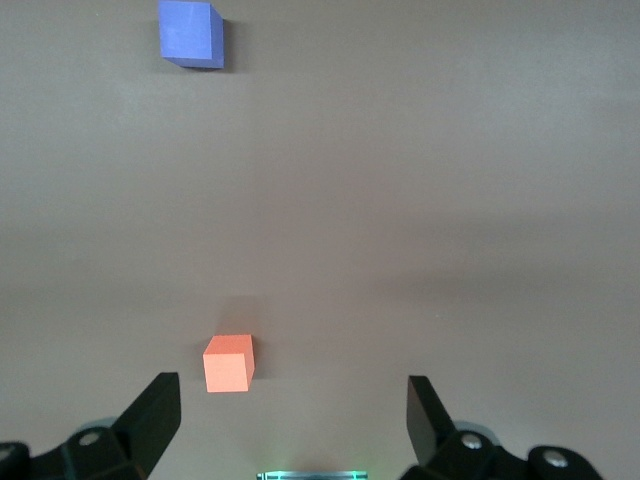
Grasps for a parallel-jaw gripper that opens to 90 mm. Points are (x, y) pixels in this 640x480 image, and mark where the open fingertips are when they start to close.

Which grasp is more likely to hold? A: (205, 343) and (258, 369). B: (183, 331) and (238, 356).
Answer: A

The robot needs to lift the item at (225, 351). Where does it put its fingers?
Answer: [[201, 359], [259, 359]]

